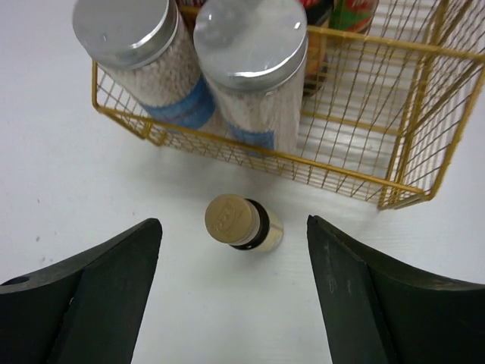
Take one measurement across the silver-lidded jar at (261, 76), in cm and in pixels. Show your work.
Real span ≈ 5.4 cm
Edge pixels: (204, 76), (304, 76)
Span in the image = 304 - 204 = 100 px
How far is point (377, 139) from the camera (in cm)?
30.8
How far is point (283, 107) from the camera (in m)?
0.175
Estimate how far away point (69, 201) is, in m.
0.358
